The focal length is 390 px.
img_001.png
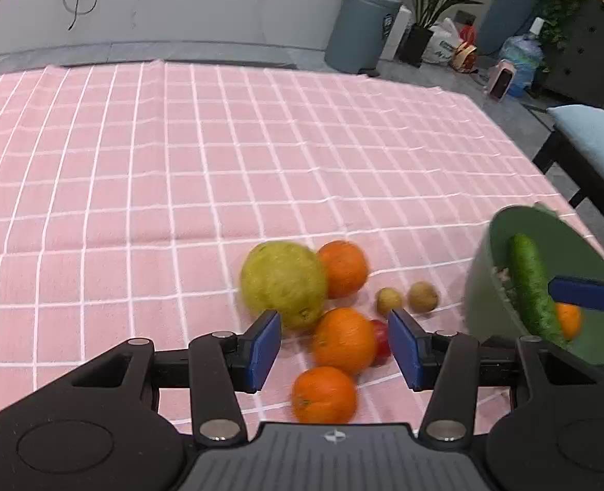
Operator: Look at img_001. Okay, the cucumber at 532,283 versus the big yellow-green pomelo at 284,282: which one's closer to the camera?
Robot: big yellow-green pomelo
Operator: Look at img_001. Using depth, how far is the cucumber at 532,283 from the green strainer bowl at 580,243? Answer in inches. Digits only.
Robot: 3.4
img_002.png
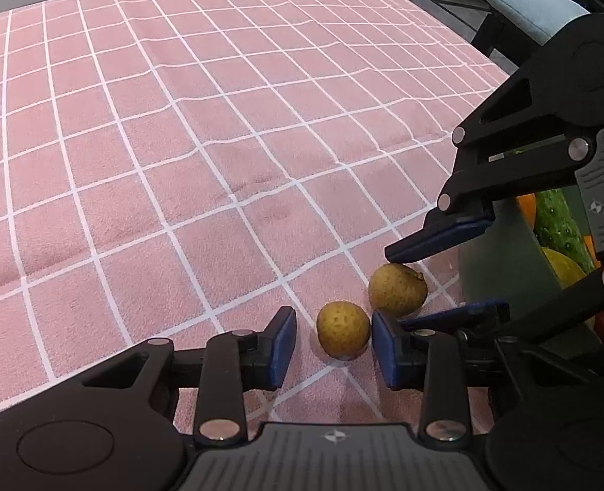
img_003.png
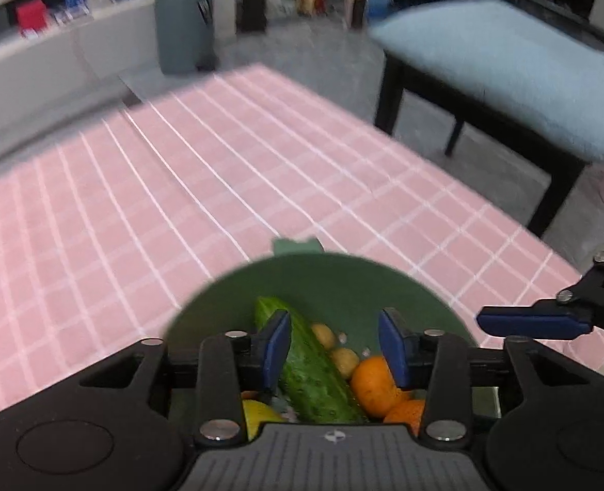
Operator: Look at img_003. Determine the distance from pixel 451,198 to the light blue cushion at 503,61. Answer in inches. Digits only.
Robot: 10.1
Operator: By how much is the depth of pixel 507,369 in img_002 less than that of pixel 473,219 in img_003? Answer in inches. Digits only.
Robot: 12.2
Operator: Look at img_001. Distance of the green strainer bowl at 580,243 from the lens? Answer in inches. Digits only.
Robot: 12.9
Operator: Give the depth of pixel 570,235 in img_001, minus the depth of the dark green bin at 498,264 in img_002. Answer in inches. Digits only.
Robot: 7.3
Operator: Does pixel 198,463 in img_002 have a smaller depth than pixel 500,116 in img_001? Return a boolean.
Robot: true
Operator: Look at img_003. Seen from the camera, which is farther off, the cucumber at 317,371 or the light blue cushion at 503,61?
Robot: light blue cushion
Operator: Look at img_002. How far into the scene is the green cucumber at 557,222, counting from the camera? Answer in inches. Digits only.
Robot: 7.6
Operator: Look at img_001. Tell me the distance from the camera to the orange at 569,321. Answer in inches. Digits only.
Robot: 12.0
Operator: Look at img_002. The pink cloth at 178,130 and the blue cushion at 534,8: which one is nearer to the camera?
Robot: pink cloth
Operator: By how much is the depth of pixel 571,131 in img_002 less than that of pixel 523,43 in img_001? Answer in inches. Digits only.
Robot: 70.5
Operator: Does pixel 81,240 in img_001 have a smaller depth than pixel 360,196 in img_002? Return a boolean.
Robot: false
